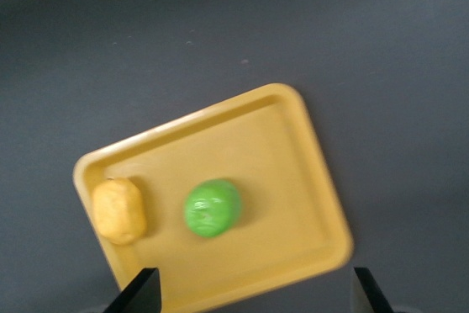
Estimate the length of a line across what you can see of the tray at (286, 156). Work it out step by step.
Physical size: about 26.4 cm
Edges: (180, 118), (245, 298)
Size in the image = sqrt((245 - 180)^2 + (298 - 118)^2) = 191 px
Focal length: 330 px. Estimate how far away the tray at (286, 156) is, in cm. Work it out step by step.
Depth = focal length * physical size / size in the image = 330 * 26.4 / 191 = 45.6 cm
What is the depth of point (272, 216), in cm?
46.3
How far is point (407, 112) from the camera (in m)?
0.441
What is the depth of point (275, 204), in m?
0.461
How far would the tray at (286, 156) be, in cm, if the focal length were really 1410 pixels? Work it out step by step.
Depth = focal length * physical size / size in the image = 1410 * 26.4 / 191 = 194.9 cm
